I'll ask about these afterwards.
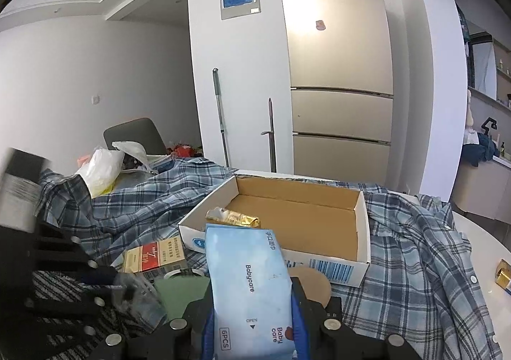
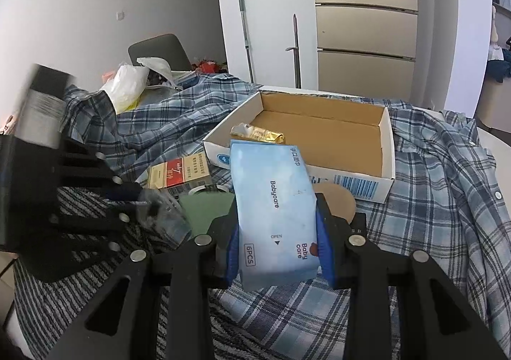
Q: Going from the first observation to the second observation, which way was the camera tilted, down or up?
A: Down.
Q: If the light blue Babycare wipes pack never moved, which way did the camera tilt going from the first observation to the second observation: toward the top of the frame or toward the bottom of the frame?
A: Toward the bottom of the frame.
